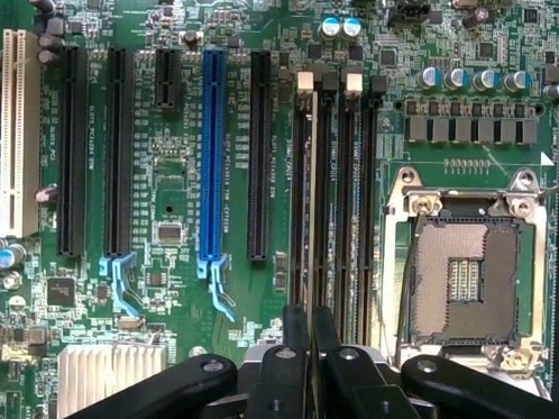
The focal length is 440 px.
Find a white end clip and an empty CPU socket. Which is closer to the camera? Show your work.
White end clip: pixel (307, 81), depth ≈ 18.1 cm
Empty CPU socket: pixel (467, 275), depth ≈ 20.3 cm
Depths: 18.1 < 20.3
Closer to the camera: white end clip
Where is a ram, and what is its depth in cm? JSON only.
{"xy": [311, 203], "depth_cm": 19.7}
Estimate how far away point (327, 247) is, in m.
0.199
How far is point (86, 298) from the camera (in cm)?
19.6
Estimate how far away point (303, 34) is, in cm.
20.0
